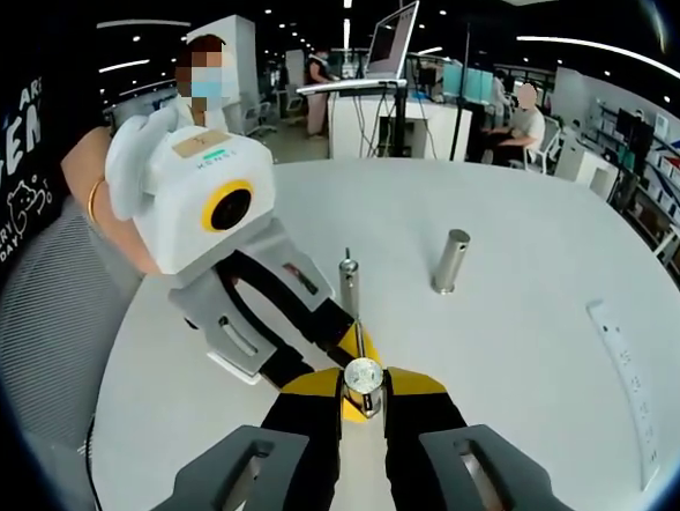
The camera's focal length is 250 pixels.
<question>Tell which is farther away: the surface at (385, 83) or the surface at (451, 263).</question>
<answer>the surface at (385, 83)</answer>
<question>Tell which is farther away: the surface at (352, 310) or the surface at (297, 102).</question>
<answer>the surface at (297, 102)</answer>
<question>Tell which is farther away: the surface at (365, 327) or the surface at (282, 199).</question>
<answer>the surface at (282, 199)</answer>
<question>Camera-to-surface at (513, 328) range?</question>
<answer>approx. 18.4 cm</answer>
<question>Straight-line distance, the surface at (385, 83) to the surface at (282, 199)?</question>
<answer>approx. 36.9 cm</answer>
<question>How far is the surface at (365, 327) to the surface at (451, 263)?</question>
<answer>approx. 9.5 cm</answer>
